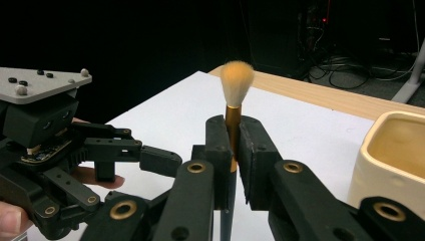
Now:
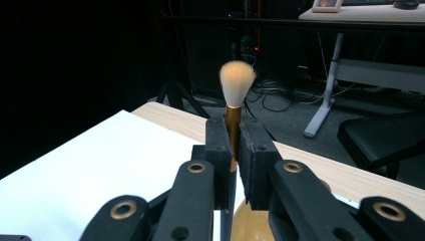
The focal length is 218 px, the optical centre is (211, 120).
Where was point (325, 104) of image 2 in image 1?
[413, 80]
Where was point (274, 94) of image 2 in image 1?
[343, 71]
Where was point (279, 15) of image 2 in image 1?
out of view
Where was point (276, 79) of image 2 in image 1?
[346, 55]
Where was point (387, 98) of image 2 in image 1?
out of view
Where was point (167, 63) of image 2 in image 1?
[229, 37]
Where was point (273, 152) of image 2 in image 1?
on the gripper
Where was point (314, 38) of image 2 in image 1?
[404, 0]
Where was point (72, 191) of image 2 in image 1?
[163, 134]
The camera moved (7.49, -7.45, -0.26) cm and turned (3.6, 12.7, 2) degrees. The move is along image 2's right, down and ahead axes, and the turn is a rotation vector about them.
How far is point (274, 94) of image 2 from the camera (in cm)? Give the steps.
In image 1: (343, 71)
Lens distortion: small
Without the rotation = (343, 71) rotated by (-3.6, -12.7, -2) degrees = (282, 86)
Shift in x = 282 − 274 = 8 px, too small to triangulate
Estimated depth ≈ 184.9 cm
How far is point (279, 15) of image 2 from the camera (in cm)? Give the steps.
In image 1: out of view, so can't triangulate
Estimated depth ≈ 164.3 cm
